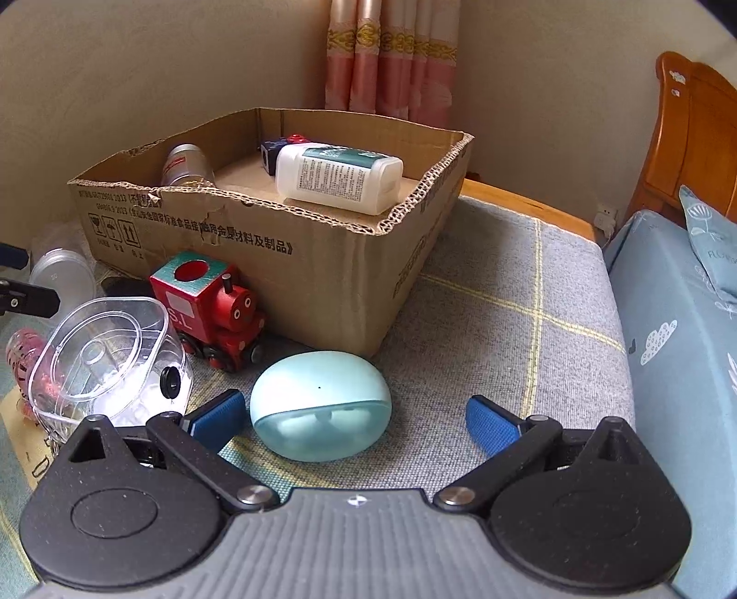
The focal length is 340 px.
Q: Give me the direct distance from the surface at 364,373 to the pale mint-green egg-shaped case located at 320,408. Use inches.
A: 0.9
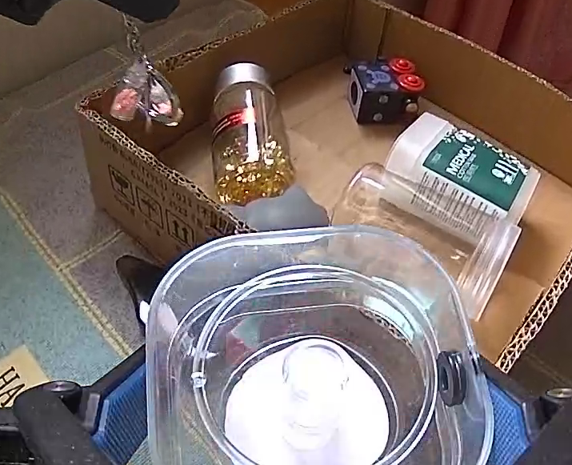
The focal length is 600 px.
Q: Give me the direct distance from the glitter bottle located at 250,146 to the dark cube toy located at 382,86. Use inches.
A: 5.0
